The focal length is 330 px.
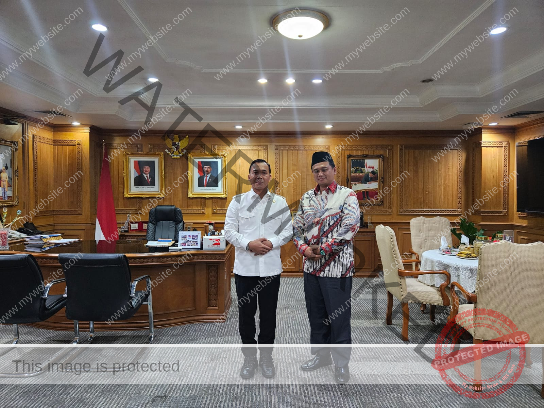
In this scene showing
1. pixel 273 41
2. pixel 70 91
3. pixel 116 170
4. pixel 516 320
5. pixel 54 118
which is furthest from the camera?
pixel 116 170

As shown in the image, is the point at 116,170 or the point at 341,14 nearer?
the point at 341,14

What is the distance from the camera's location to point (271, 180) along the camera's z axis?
21.2 feet

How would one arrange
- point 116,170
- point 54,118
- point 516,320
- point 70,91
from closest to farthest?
point 516,320 → point 70,91 → point 54,118 → point 116,170

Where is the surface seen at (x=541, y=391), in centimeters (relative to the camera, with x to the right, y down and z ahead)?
(187, 130, 232)

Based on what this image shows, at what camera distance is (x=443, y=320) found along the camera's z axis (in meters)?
3.76

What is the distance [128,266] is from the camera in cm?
268

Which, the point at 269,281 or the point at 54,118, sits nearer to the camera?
the point at 269,281

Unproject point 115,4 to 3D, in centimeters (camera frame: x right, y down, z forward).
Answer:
(-120, -153, 257)

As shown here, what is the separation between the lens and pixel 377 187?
251 inches

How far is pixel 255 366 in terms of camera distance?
256 centimetres

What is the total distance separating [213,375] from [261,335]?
492 mm

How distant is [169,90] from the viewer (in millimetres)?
4781

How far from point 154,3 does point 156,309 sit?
2852 millimetres

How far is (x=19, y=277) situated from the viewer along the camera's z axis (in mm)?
2621

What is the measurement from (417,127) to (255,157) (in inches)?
117

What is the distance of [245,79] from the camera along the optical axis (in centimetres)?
431

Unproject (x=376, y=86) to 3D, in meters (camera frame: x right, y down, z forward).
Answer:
(1.43, -1.60, 4.57)

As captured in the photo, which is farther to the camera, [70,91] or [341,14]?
[70,91]

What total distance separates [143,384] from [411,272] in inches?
97.7

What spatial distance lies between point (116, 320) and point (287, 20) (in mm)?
2824

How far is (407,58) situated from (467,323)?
2717 mm

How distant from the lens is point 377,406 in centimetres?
221
